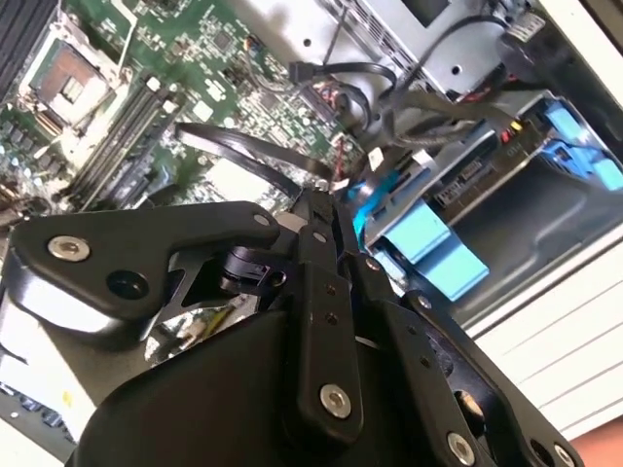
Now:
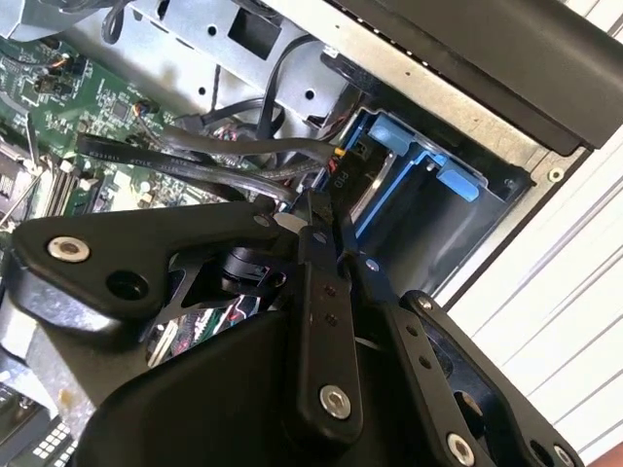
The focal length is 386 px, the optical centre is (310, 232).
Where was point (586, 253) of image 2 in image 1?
[605, 266]
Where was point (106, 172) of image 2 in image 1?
[188, 98]
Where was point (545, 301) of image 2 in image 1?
[560, 302]
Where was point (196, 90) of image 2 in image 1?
[300, 41]
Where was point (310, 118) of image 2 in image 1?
[448, 92]
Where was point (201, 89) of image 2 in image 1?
[307, 41]
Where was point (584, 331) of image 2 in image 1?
[584, 333]
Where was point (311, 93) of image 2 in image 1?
[457, 69]
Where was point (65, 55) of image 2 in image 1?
out of view
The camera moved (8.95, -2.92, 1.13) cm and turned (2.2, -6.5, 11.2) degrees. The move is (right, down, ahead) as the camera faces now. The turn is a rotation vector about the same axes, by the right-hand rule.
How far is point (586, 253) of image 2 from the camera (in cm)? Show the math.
Same point in image 1: (605, 266)
Lens distortion: small
With the camera's turn undone = (605, 266) rotated by (-2.2, 6.5, -11.2) degrees = (684, 216)
Disparity in x = 684 − 586 = 98 px
Pixels from centre = 684 − 310 = 374 px
Depth = (focal length × move right − pixels from centre × move ahead) ÷ disparity = (386 × 8.95 − 374 × 1.13) ÷ 98 = (3454.7 − 422.62) ÷ 98 = 3032.08 ÷ 98 = 30.9 cm
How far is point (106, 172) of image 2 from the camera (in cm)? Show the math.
Same point in image 1: (188, 98)
Lens distortion: small
With the camera's turn undone = (188, 98) rotated by (-2.2, 6.5, -11.2) degrees = (215, 139)
Disparity in x = 215 − 106 = 109 px
Pixels from centre = 215 − 310 = -95 px
Depth = (focal length × move right − pixels from centre × move ahead) ÷ disparity = (386 × 8.95 − (-95) × 1.13) ÷ 109 = (3454.7 − (-107.35)) ÷ 109 = 3562.05 ÷ 109 = 32.7 cm
